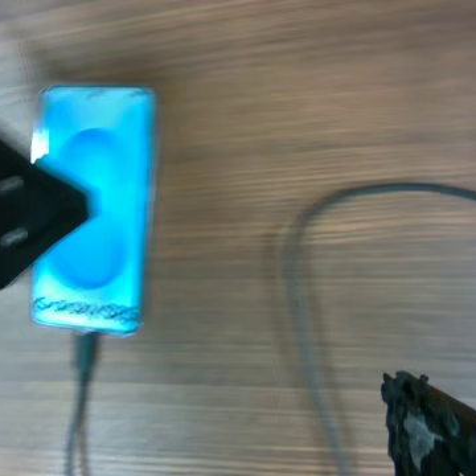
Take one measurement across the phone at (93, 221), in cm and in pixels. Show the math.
Real size ≈ 14.5 cm
Edge pixels: (93, 86), (93, 329)
Size in pixels = 329 − 86 = 243 px
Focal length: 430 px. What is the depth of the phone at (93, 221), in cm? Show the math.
Depth = focal length × real size / size in pixels = 430 × 14.5 / 243 = 25.7 cm
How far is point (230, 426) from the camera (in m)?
0.255
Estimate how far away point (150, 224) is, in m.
0.258
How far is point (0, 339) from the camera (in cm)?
28.1
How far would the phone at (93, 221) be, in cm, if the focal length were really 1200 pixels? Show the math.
Depth = focal length × real size / size in pixels = 1200 × 14.5 / 243 = 71.6 cm
